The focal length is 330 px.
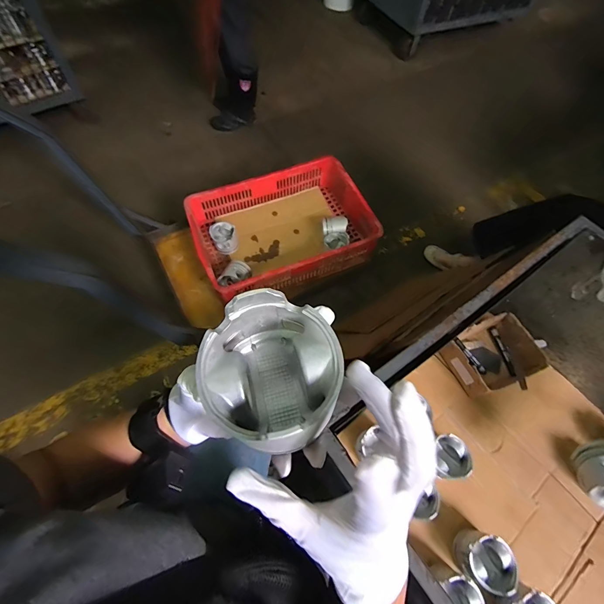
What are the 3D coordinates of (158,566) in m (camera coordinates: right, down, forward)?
(-0.103, 0.190, 0.235)

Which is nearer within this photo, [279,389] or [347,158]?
[279,389]

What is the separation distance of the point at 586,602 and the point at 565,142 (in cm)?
229.0

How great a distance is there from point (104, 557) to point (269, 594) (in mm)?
163

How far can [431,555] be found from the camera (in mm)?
716

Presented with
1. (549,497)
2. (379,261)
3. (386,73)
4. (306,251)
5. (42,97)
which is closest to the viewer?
(549,497)

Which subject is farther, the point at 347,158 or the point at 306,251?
the point at 347,158

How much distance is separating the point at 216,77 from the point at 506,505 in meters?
1.94

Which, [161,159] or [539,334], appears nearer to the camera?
[539,334]

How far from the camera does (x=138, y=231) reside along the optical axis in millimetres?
1186

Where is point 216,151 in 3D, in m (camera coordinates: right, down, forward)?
(-0.494, -0.866, 1.876)

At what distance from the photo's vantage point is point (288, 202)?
52.83 inches

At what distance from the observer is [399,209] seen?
84.10 inches

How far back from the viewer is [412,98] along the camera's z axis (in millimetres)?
2333

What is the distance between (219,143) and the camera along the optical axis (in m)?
1.87

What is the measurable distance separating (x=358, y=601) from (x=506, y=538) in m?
0.72

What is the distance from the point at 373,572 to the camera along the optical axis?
0.737ft

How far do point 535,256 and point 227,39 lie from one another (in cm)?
152.4

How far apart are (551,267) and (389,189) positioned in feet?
4.83

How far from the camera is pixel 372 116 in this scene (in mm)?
2263

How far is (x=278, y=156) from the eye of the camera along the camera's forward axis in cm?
189.5

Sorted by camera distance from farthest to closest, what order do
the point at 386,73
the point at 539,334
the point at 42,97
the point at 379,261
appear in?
1. the point at 386,73
2. the point at 42,97
3. the point at 379,261
4. the point at 539,334

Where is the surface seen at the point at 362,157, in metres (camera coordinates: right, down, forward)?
(0.379, -0.914, 2.058)
